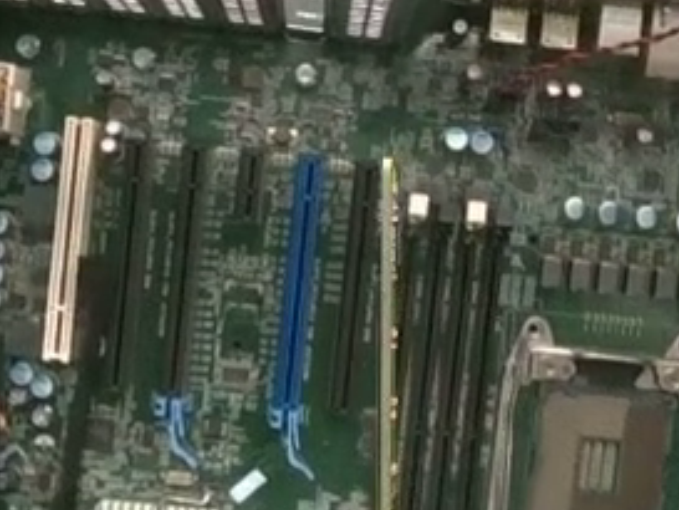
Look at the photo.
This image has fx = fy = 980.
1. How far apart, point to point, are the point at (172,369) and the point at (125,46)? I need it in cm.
about 12 cm
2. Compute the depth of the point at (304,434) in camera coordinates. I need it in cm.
about 36 cm
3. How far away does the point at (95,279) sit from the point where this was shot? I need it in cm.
about 33 cm
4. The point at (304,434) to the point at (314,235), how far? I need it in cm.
about 7 cm
